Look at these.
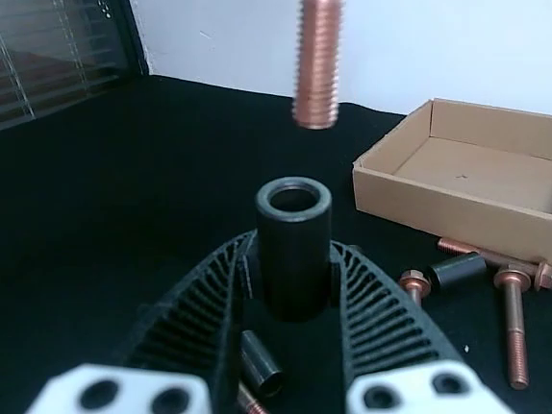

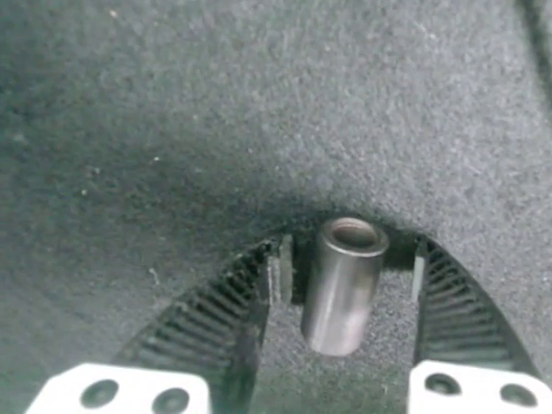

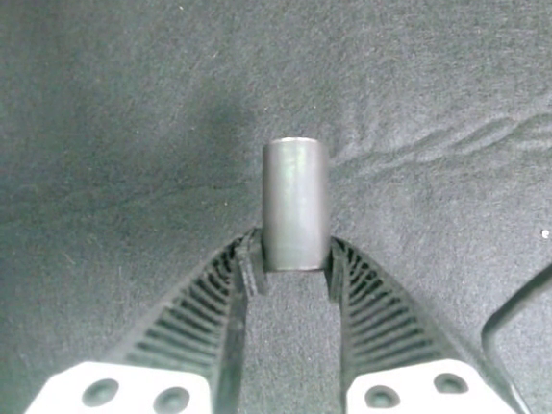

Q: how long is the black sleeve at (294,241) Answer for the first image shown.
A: Estimated 4.0 cm.
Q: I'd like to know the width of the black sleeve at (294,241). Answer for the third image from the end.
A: Something like 1.8 cm.
